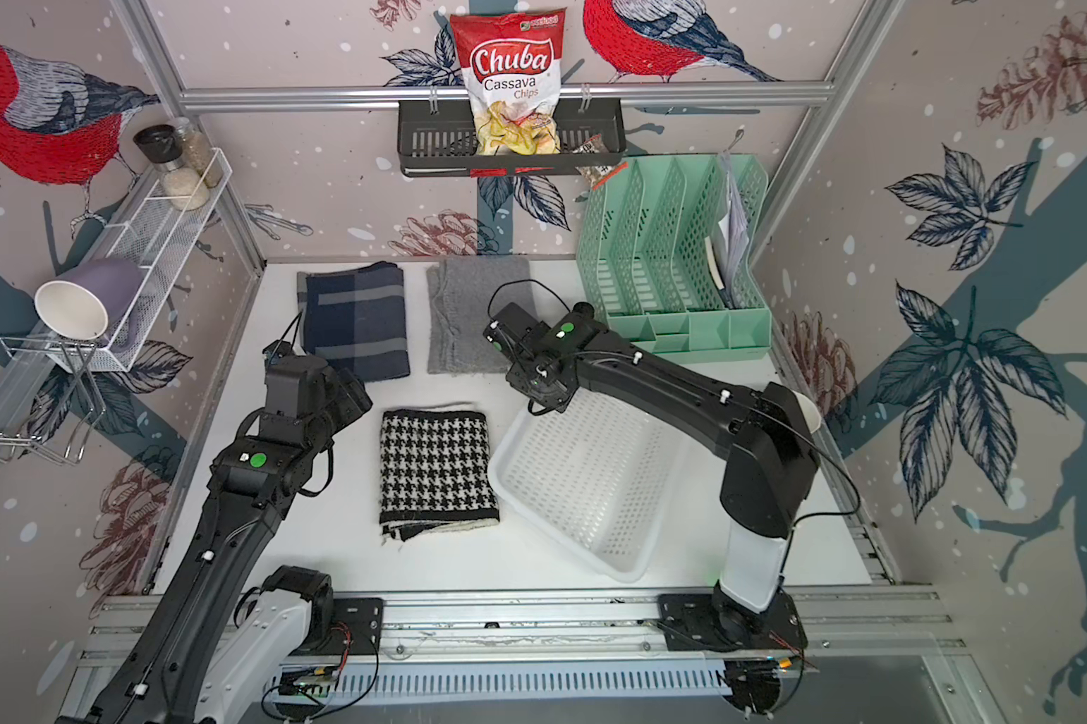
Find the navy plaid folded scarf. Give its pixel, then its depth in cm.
(355, 318), 109.8 cm
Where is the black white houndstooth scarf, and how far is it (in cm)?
(436, 458), 87.3 cm
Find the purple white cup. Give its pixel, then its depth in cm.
(83, 303), 61.9 cm
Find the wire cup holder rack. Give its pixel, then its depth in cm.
(22, 393), 60.5 cm
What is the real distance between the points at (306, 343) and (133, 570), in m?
0.47
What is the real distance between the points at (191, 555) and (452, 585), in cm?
45.9
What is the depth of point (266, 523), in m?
0.49
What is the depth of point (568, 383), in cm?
60.6
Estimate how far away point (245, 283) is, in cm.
125.2
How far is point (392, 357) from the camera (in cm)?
104.0
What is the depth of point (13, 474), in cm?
64.2
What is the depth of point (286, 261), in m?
1.26
